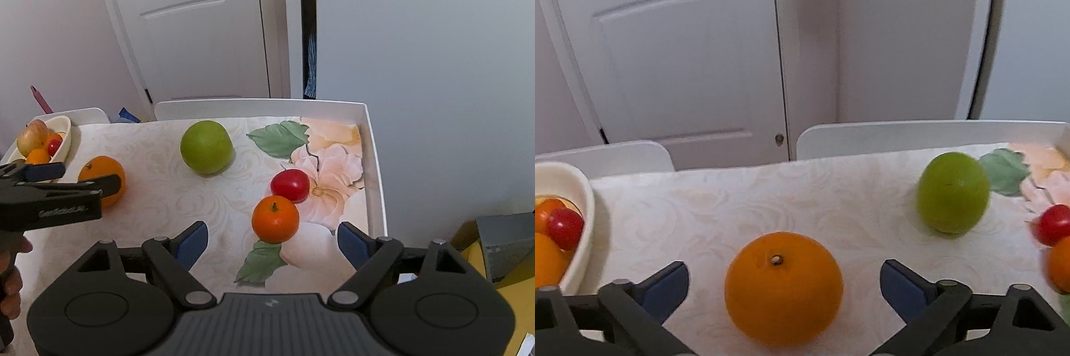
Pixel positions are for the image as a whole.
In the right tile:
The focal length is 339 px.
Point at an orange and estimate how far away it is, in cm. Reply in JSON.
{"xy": [784, 290], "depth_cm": 14.9}
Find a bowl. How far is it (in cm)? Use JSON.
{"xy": [582, 192], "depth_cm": 23.0}
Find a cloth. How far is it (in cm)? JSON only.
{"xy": [744, 201], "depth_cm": 24.9}
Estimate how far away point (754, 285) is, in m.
0.15
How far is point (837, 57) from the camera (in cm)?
106.9
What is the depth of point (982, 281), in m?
0.18
